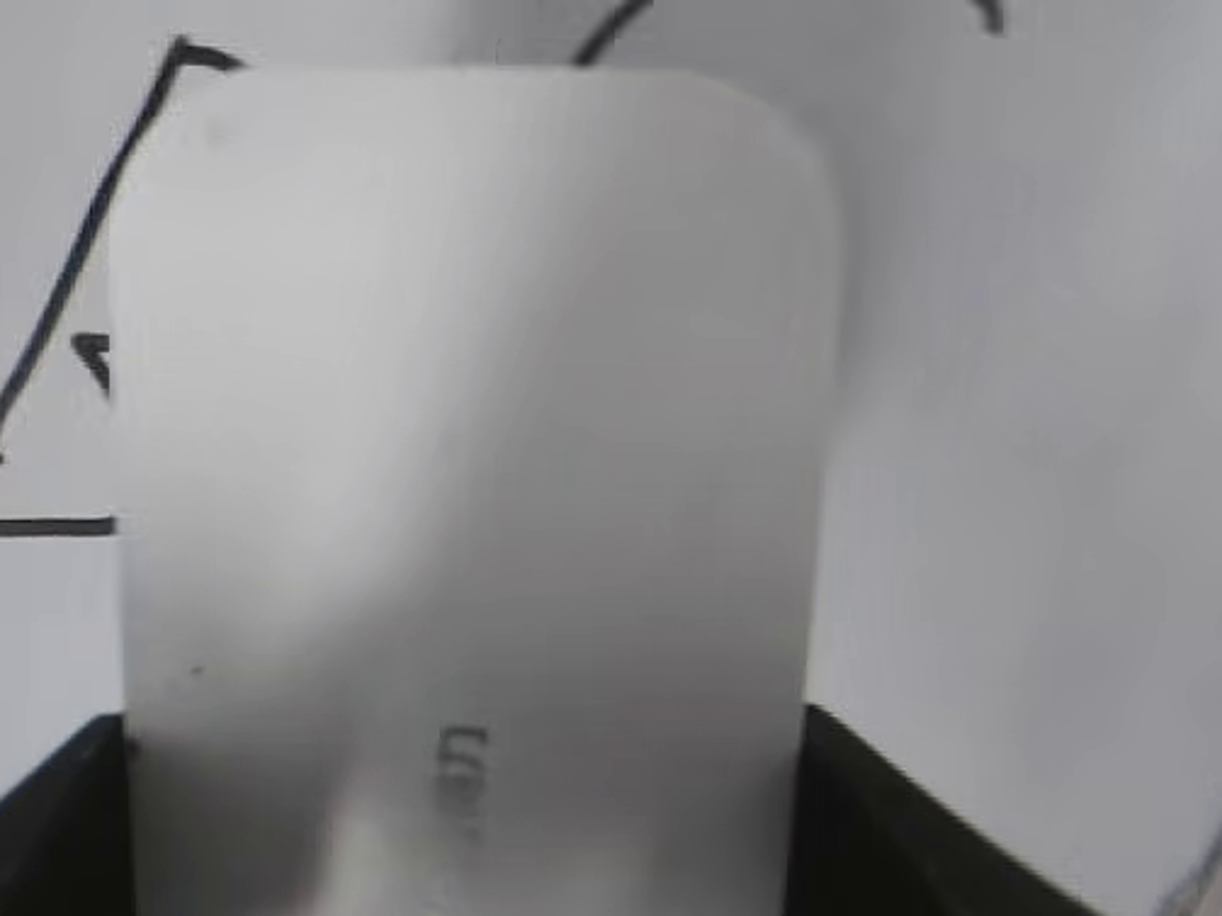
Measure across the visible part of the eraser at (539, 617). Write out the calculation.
Actual size ≈ 5.7 cm
Edge pixels: (125, 617), (807, 617)
Size in pixels = 807 - 125 = 682 px
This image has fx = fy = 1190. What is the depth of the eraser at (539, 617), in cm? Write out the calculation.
Distance from the camera = focal length · actual size / size in pixels = 1190 · 5.7 / 682 = 9.9 cm
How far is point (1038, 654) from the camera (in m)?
0.24
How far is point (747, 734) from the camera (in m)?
0.10
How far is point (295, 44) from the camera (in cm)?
23.6
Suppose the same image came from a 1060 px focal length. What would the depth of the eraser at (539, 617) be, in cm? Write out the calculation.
Distance from the camera = focal length · actual size / size in pixels = 1060 · 5.7 / 682 = 8.9 cm
